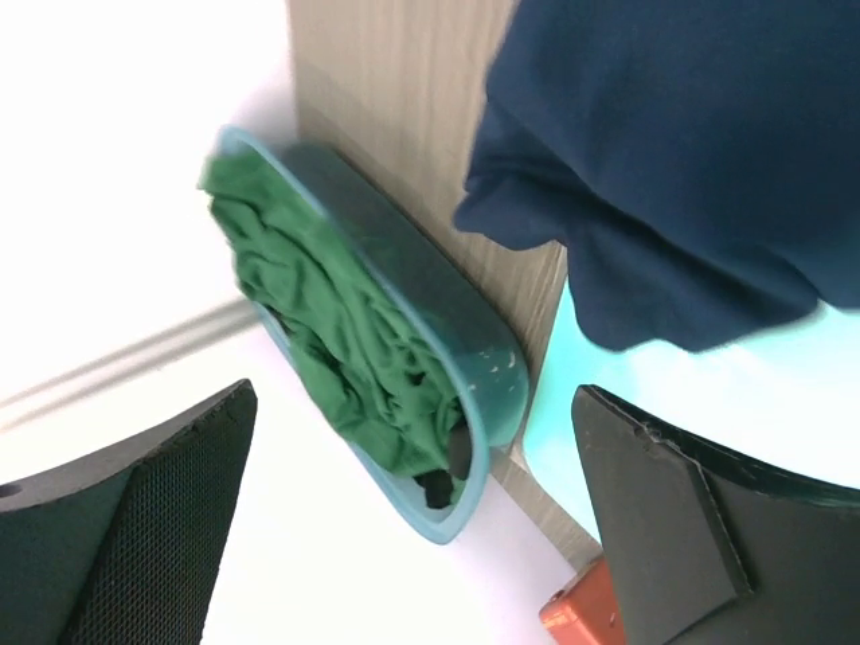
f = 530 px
### How should the gripper move sideways to get away from the blue basket @ [479, 352]: to the left or to the right?
left

### For the navy cloth @ [667, 137], the stationary target, which direction must the blue basket @ [479, 352] be moved horizontally in the image?
right

### Which is it in the photo: is the navy cloth @ [667, 137] up or down from the blue basket @ [479, 352]?
up

### Would carrying the navy cloth @ [667, 137] to the blue basket @ [479, 352] move it farther from the camera or closer to the camera?
farther

